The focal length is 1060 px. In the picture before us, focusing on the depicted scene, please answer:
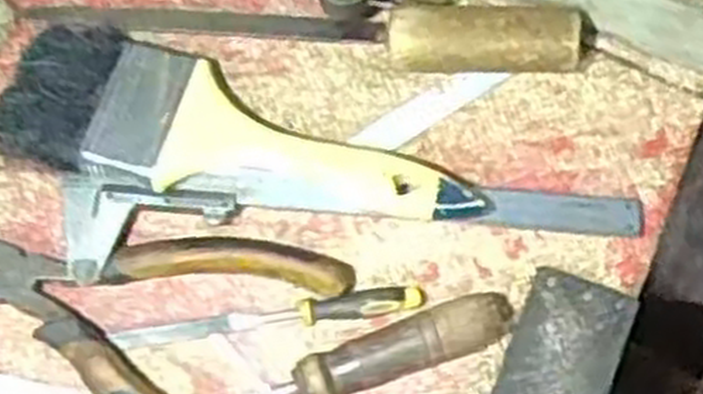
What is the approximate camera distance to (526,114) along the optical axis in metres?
0.44

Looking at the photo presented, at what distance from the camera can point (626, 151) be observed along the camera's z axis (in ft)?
1.42

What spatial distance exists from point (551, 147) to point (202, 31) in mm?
154

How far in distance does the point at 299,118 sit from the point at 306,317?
0.273ft

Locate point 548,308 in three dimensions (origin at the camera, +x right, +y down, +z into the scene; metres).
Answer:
(0.077, 0.044, 0.412)

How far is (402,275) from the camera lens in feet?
1.39

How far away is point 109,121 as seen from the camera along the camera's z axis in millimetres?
417

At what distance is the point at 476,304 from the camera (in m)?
0.40

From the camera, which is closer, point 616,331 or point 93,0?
point 616,331

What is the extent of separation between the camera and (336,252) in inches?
16.84

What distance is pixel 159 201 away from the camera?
1.381 feet

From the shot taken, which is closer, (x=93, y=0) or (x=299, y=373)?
(x=299, y=373)

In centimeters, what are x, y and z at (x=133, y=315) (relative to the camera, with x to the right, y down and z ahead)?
(-8.8, 4.8, 42.2)

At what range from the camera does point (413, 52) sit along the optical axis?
16.62 inches

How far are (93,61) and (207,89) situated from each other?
0.156 ft

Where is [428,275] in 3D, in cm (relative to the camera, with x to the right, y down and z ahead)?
(3.1, 3.1, 42.2)

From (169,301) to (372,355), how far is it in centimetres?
8.7

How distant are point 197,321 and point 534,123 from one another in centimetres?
15.9

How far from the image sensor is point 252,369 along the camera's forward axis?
1.370 ft

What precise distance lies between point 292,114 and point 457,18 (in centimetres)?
7.8

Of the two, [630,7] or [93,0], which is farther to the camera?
[93,0]
